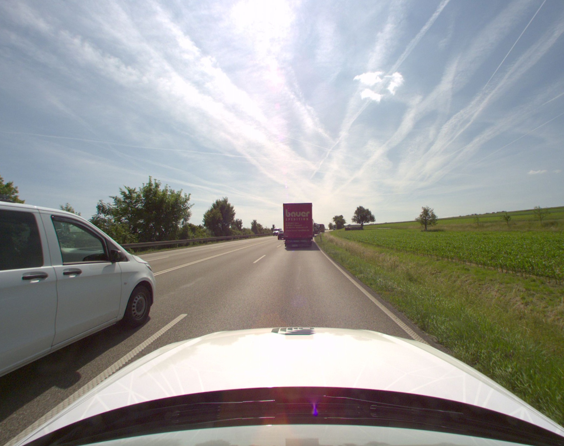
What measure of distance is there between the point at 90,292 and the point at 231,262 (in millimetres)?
9573

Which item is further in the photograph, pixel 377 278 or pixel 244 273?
pixel 244 273

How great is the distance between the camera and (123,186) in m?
26.7

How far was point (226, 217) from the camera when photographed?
48932 millimetres

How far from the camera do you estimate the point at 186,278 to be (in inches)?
350

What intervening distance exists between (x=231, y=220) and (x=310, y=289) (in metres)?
46.8

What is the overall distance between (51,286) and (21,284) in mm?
298

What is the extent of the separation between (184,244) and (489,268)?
1178 inches

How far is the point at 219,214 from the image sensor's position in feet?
153

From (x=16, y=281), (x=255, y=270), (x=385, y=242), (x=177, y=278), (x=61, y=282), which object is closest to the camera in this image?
(x=16, y=281)

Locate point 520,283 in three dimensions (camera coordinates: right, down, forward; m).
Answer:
(9.03, 2.25, 9.60)

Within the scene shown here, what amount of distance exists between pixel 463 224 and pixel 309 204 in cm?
6884

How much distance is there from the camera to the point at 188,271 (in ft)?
33.9

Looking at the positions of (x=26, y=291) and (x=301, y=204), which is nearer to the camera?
(x=26, y=291)

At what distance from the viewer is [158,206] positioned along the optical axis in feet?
91.7

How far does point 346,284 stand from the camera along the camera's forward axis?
23.6 feet

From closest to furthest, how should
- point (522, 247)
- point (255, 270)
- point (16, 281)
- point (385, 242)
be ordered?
point (16, 281), point (255, 270), point (522, 247), point (385, 242)

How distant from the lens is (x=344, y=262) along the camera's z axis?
1185cm

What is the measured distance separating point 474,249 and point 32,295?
2304 centimetres

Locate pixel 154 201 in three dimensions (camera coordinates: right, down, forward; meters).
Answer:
(-13.18, -2.22, 27.42)

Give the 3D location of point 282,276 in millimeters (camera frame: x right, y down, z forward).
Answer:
(26, 1750, 8642)

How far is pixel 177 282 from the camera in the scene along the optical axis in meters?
8.06
